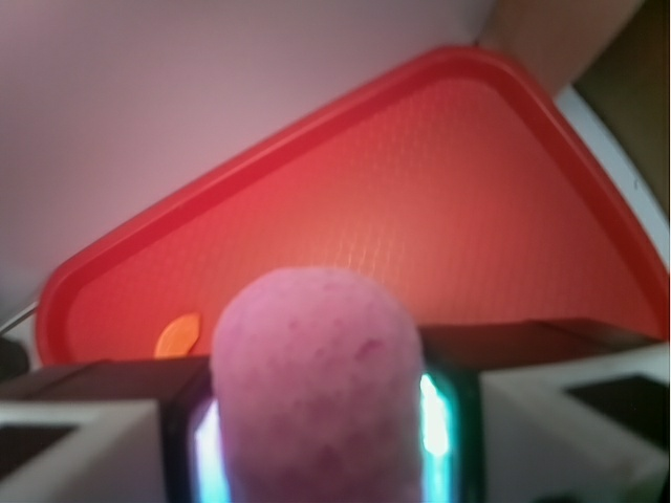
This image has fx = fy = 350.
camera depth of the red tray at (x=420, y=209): 9.5 inches.
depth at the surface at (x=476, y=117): 9.8 inches.
